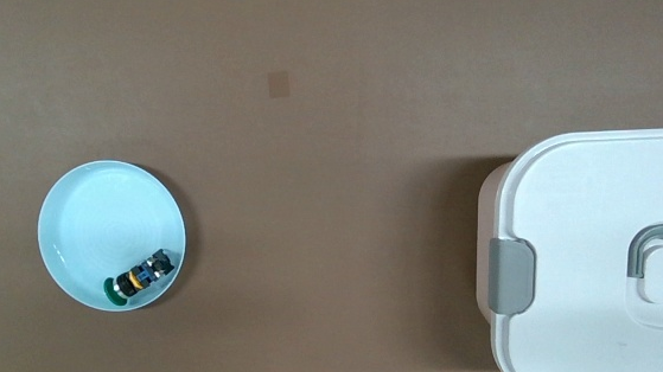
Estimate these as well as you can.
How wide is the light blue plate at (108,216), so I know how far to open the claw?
0.185 m or so.

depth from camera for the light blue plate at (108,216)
That's 0.566 m.

